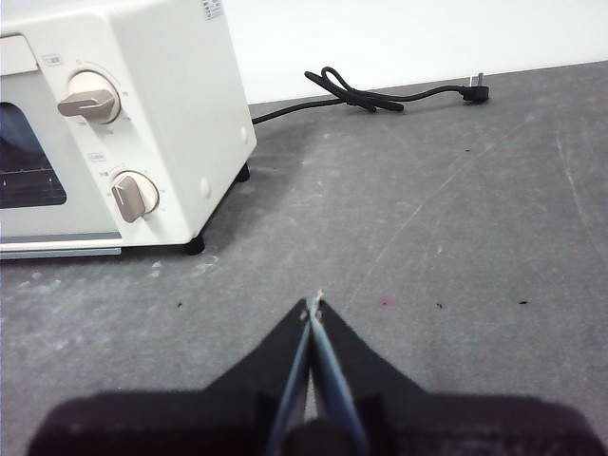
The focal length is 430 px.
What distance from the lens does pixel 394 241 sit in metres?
0.36

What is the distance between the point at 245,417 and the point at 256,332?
252 mm

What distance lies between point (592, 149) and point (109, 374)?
0.48 m

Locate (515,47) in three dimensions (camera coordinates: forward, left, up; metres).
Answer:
(0.679, -0.321, 0.282)

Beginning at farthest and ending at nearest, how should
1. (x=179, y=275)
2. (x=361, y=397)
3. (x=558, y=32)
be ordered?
(x=558, y=32) > (x=179, y=275) > (x=361, y=397)

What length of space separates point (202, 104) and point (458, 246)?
25.0cm

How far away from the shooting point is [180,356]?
0.29 metres

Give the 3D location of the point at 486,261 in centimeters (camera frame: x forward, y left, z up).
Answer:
(32.2, -13.1, -2.6)

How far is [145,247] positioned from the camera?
416mm

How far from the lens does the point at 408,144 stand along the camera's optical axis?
0.52m

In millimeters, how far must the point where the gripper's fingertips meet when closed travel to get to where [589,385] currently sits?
184

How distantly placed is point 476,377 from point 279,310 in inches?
5.44

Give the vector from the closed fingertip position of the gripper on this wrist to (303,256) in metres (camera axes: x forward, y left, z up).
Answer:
(0.230, 0.007, 0.000)

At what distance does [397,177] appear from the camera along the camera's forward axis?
1.502 ft

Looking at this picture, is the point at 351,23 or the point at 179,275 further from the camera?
the point at 351,23

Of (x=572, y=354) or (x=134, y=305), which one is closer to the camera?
(x=572, y=354)

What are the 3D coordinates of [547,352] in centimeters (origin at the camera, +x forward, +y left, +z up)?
(24.8, -13.6, -7.3)

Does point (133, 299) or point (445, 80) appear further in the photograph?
point (445, 80)

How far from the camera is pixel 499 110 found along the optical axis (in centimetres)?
56.8

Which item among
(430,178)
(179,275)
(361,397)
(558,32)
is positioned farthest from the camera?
(558,32)

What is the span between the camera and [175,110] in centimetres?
33.5

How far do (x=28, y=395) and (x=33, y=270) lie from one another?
6.59 inches

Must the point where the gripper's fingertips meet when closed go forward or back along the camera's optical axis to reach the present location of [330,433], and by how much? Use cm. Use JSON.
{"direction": "back", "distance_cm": 5.2}

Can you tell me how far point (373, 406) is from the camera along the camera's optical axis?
6.3 centimetres

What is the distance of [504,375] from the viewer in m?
0.24

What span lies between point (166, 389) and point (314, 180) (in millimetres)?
282

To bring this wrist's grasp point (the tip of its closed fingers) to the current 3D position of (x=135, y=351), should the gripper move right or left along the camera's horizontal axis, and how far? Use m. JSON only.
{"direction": "left", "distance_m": 0.123}
